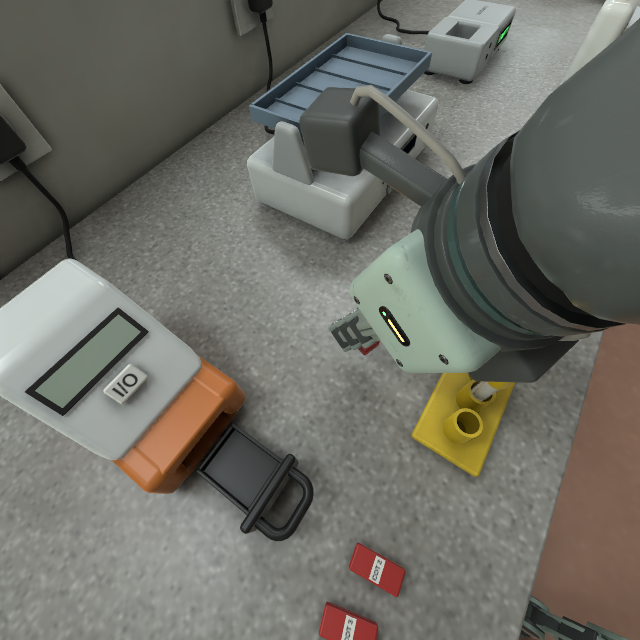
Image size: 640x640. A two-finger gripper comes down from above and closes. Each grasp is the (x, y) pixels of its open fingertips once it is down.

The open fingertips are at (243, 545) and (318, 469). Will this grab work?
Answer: Yes

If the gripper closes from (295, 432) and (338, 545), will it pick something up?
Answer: No

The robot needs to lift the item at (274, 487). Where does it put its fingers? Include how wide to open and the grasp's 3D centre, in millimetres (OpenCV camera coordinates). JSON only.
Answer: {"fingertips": [[260, 481], [317, 527]], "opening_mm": 57, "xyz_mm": [-25, 146, 256]}

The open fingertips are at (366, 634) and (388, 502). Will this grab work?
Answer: No

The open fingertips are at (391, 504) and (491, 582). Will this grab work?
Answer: No

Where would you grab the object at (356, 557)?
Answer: [[365, 599], [385, 537]]

